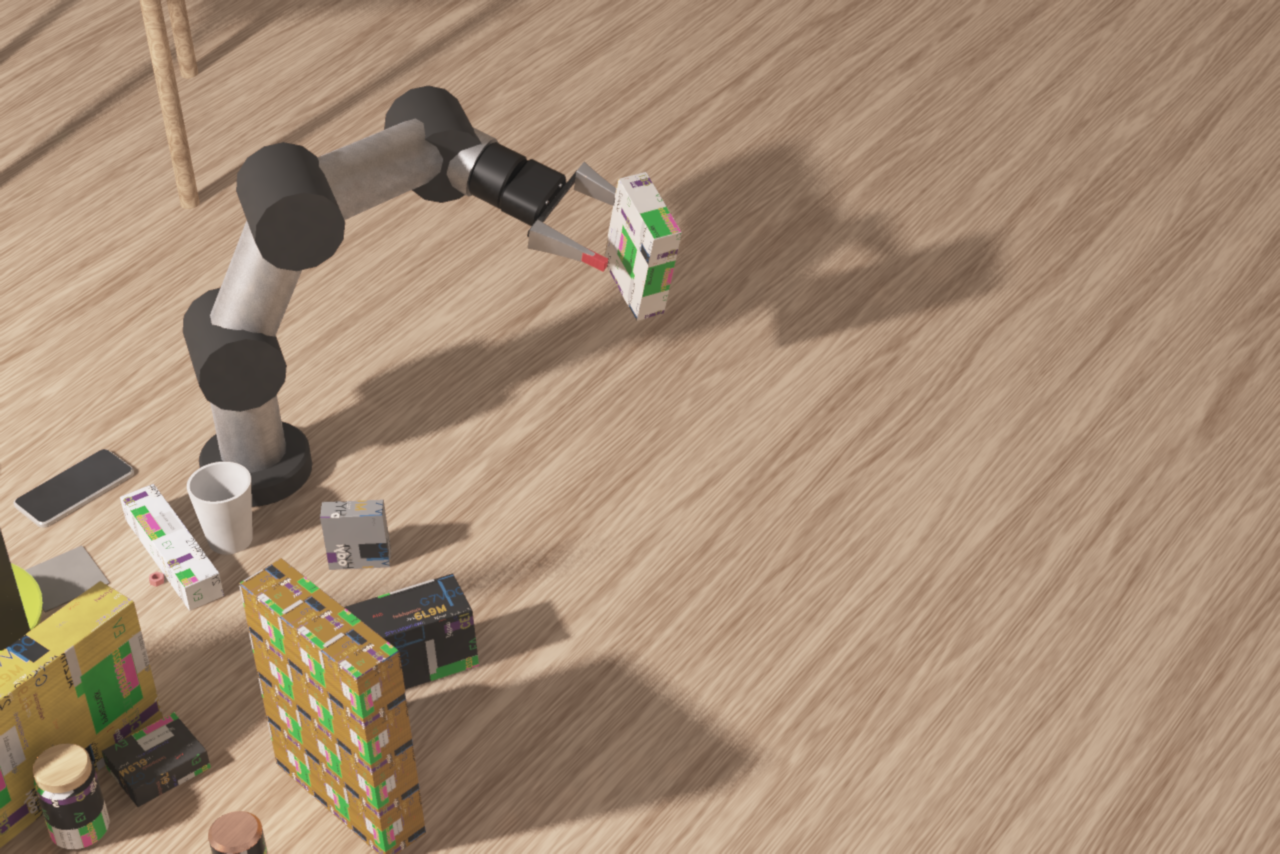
estimated depth of the tile located at (65, 577) (meters) ... 2.7
the box located at (156, 759) camera depth (meters) ... 2.4
the jar located at (70, 796) distance from lens (meters) ... 2.3
lens-to-phone located at (73, 488) distance (meters) ... 2.8
measured depth of the surface at (330, 791) (meters) ... 2.3
measured depth of the surface at (969, 209) (meters) ... 3.2
the surface at (478, 650) distance from lens (meters) ... 2.5
